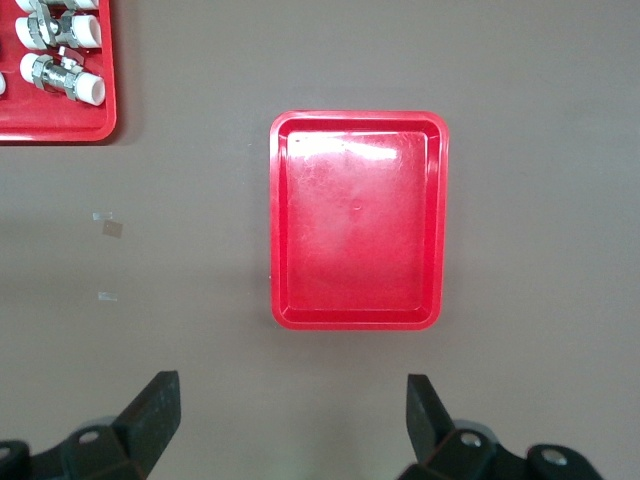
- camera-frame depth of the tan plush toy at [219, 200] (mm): no tan plush toy visible
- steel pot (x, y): not visible
